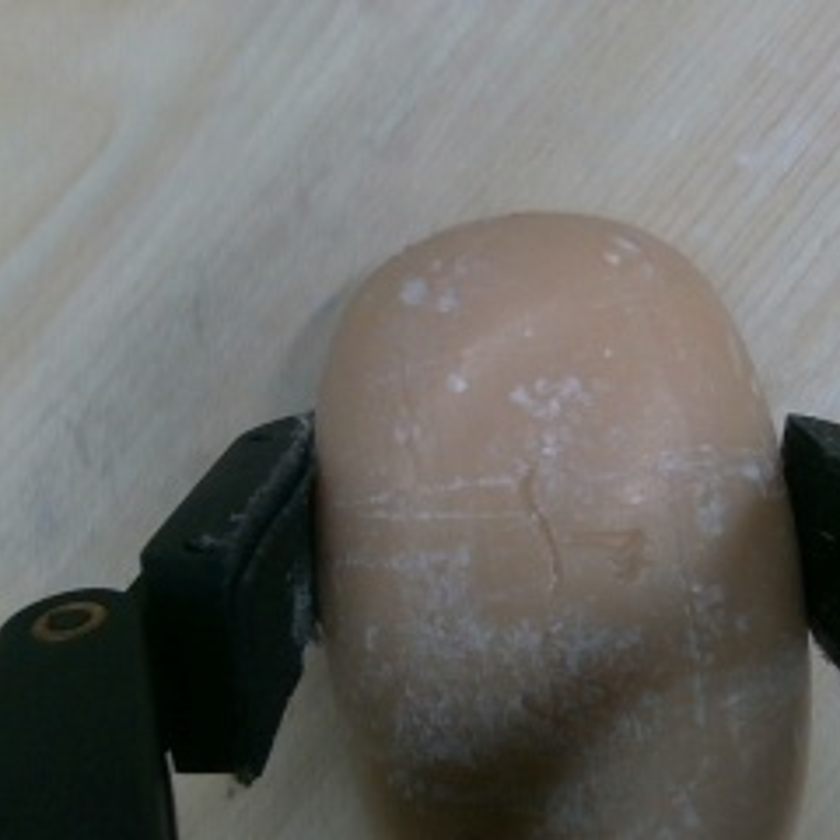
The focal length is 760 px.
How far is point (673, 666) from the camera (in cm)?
7.5
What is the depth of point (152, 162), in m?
0.110
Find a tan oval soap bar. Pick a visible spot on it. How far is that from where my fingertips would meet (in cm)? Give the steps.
Where the fingertips would meet: at (555, 463), depth ~ 11.2 cm
Tan oval soap bar: at (565, 621), depth ~ 7.5 cm
Forward = object depth - fingertip depth = 7.5 - 11.2 = -3.7 cm
Right of the fingertips ~ -0.3 cm
Down from the fingertips ~ 1.3 cm
Total distance = sqrt(forward**2 + right**2 + down**2) = sqrt((-3.7)**2 + (-0.3)**2 + 1.3**2) = 3.9 cm
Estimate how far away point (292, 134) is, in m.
0.111
